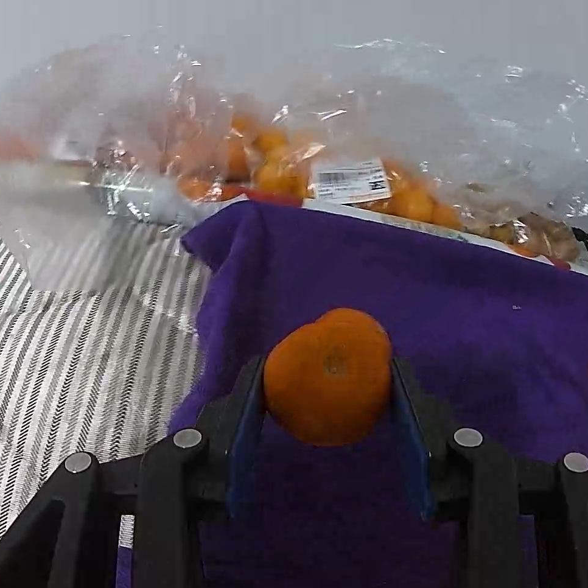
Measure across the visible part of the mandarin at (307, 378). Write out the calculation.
True size ≈ 3.7 cm
Endpoints: (263, 378), (390, 378)
Apparent size = 390 - 263 = 127 px
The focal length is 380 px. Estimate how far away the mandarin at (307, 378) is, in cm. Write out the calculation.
Depth = focal length × true size / apparent size = 380 × 3.7 / 127 = 11.1 cm
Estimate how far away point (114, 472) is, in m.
0.07
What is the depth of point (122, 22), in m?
0.25
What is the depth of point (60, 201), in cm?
20.5
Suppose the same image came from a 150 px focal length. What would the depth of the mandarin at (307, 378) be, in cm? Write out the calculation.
Depth = focal length × true size / apparent size = 150 × 3.7 / 127 = 4.4 cm
